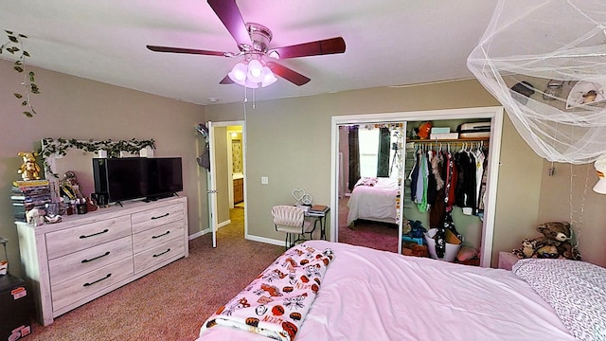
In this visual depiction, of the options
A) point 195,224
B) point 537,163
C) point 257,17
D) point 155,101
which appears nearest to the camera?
point 257,17

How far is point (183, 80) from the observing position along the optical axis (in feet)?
8.70

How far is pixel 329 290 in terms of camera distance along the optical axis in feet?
4.77

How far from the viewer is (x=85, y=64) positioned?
86.2 inches

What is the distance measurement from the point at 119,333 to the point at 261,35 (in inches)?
100

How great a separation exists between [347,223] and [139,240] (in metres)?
3.11

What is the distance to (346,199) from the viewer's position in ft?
14.1

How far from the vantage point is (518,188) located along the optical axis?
8.32 feet

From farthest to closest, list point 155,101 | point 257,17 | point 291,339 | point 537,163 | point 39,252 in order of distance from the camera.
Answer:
point 155,101
point 537,163
point 39,252
point 257,17
point 291,339

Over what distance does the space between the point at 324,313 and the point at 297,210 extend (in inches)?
75.3

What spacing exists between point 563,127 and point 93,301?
4.04 m

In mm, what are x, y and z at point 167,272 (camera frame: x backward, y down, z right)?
(-2850, 1235, -1649)

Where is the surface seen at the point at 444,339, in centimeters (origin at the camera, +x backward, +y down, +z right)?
(-109, 78, 65)

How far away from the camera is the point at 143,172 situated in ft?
9.61

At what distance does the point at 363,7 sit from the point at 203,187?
12.2 ft

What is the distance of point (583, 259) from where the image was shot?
180 centimetres

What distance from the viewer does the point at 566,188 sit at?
2057 millimetres

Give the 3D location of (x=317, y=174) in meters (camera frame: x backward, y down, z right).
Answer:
(-3.42, 0.06, 0.21)

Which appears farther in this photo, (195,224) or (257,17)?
(195,224)

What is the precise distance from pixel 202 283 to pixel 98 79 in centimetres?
256

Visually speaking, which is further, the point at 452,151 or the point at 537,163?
the point at 452,151

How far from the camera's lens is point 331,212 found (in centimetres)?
338

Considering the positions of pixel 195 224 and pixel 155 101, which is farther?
pixel 195 224
